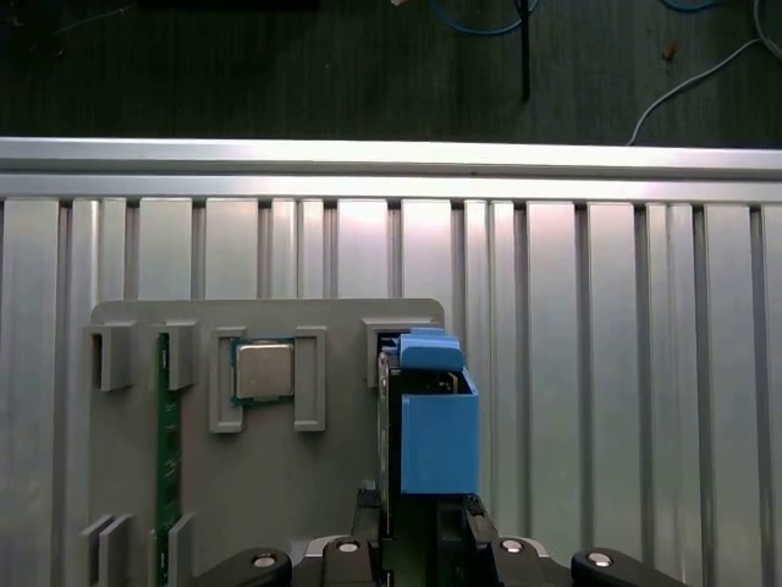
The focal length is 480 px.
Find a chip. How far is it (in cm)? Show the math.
Pixel: (263, 369)
Edge pixels: (262, 340), (262, 401)
Size in the image = 401 - 340 = 61 px
Actual size ≈ 3.4 cm
Distance from the camera = focal length * actual size / size in the image = 480 * 3.4 / 61 = 26.8 cm
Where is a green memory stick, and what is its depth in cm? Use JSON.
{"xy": [168, 439], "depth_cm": 26.0}
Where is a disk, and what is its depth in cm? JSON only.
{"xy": [436, 429], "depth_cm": 12.3}
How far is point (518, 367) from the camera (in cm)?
30.2
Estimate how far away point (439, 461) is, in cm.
12.2
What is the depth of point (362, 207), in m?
0.297
